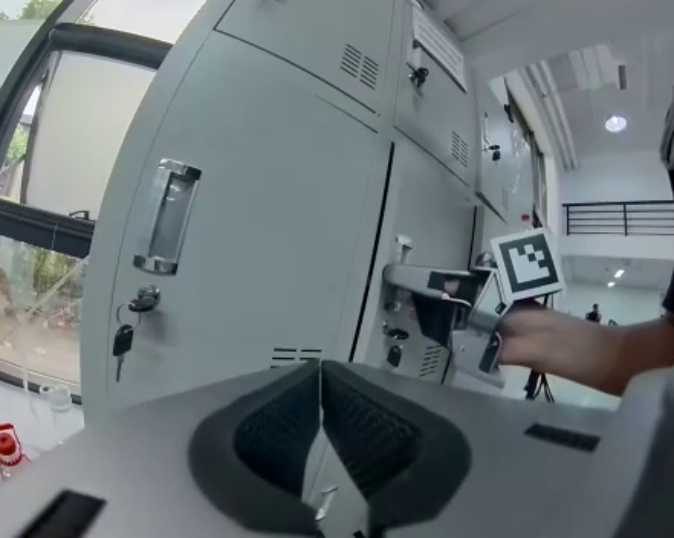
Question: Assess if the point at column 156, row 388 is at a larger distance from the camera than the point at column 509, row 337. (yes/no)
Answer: no

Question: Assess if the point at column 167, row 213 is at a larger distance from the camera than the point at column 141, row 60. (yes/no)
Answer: no

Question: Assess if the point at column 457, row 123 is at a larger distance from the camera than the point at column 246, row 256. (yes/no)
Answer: yes

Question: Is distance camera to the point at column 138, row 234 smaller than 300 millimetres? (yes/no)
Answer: yes

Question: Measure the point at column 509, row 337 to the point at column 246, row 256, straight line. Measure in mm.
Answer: about 297 millimetres

